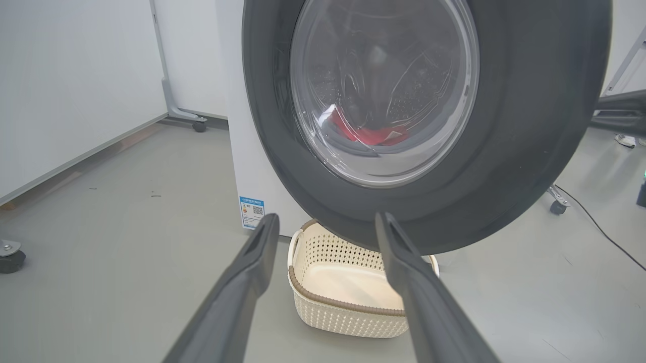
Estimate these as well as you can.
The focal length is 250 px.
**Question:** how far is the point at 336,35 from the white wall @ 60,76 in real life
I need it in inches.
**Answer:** 28.7

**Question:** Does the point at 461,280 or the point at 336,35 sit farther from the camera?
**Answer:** point at 461,280

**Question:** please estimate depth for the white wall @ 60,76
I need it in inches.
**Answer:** 23.1

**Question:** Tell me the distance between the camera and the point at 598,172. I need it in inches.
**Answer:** 46.3

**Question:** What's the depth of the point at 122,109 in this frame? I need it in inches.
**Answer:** 30.1

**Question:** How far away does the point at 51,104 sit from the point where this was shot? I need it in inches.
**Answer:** 23.0

